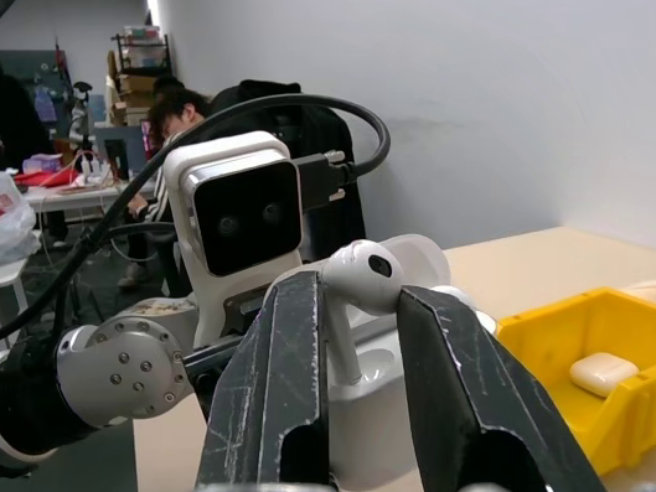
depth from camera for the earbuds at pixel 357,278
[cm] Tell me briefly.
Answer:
Maybe 9.5 cm.
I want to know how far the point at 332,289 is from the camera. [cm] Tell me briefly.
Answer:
About 9.8 cm.
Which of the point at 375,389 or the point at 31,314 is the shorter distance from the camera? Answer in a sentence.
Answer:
Pretty sure it's the point at 375,389.
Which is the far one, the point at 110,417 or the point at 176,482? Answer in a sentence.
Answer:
My answer is the point at 176,482.
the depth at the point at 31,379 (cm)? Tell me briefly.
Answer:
Estimated at 25.2 cm.
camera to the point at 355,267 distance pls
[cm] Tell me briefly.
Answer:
Roughly 9.6 cm.
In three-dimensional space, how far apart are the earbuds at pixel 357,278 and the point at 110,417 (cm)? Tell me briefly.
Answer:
About 21.7 cm.
